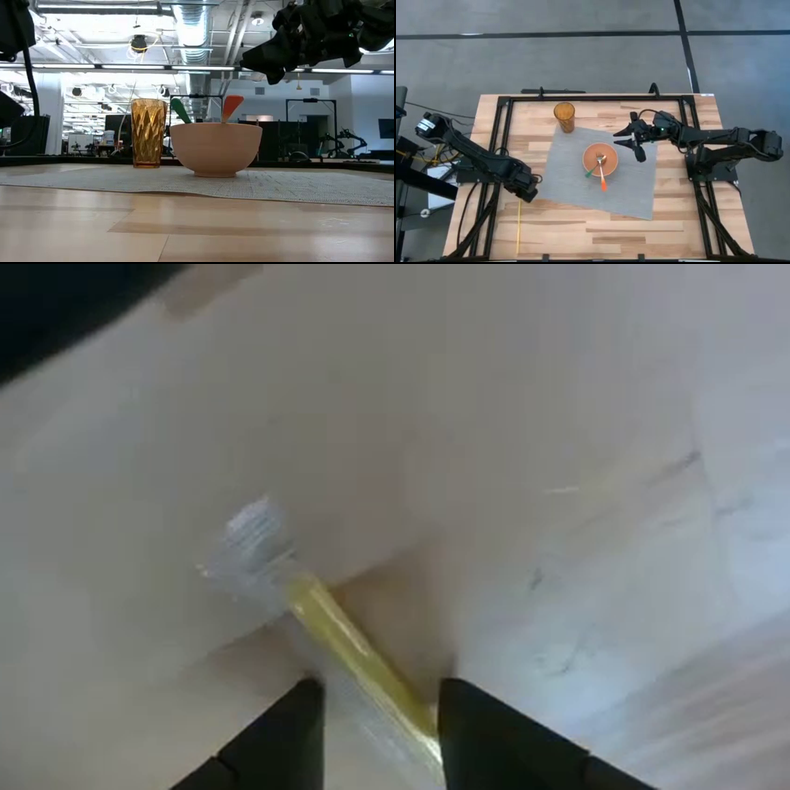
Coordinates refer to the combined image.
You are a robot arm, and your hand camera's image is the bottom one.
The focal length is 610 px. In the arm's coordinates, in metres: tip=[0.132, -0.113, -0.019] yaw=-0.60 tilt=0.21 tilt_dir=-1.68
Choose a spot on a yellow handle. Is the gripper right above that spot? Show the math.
Yellow handle: at (344, 647)
Where the gripper would land: (384, 702)
Offset right in the picture ≈ -0.008 m
Offset up in the picture ≈ 0.013 m
Picture right, in the arm's axes = (cos(yaw), sin(yaw)) = (cos(-0.60), sin(-0.60)) = (0.825, -0.565)
Picture up, in the arm's axes = (-sin(yaw), cos(yaw)) = (0.565, 0.825)
Move = offset right * picture right + offset up * picture up = -0.008 * (0.825, -0.565) + 0.013 * (0.565, 0.825) = (0.001, 0.015) m
Target = tip + move = (0.132, -0.113) + (0.001, 0.015) = (0.133, -0.098) m
Length of the move = sqrt(0.001^2 + 0.015^2) = 0.015 m
Lined up (within 0.02 m)? 0.015 < 0.02, so yes
